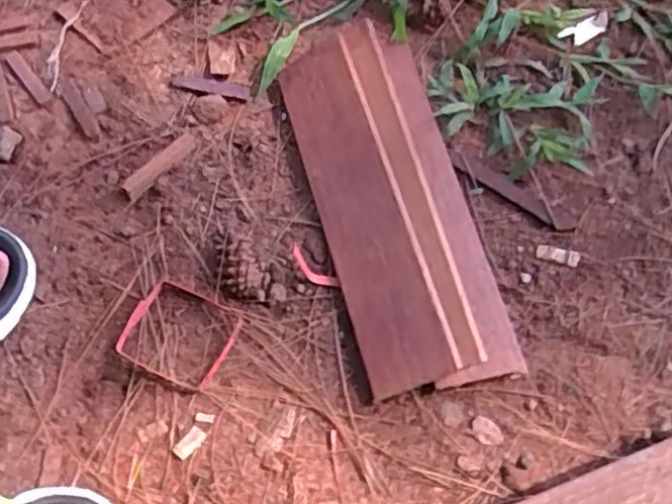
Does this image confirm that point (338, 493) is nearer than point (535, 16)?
Yes

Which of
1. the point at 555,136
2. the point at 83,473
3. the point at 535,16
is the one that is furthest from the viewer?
the point at 535,16

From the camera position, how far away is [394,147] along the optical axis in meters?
0.554

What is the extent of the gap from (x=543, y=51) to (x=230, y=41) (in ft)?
0.906

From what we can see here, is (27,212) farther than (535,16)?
No

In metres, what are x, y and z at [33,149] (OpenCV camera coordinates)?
(-0.254, -0.086, 0.586)

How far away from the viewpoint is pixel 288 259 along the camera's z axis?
542mm

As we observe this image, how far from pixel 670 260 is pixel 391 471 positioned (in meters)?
0.270

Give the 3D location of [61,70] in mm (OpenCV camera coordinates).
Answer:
(-243, -161, 618)

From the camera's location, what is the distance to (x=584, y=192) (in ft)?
1.889

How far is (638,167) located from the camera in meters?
0.585

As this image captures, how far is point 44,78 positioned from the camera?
2.003 ft

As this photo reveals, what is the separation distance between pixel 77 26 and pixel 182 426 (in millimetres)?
388

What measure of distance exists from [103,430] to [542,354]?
0.315 metres

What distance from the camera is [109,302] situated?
524 mm

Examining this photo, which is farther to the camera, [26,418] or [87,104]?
[87,104]

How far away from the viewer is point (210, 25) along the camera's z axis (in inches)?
25.67

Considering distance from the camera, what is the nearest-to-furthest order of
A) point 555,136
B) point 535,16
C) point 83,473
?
point 83,473, point 555,136, point 535,16

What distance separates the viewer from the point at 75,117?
0.599 metres

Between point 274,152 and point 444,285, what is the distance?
0.626 feet

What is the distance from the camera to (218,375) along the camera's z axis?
0.497 meters

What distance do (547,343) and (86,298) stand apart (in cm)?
34.3

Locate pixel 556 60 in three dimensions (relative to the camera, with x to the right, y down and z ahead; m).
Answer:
(0.192, -0.168, 0.628)
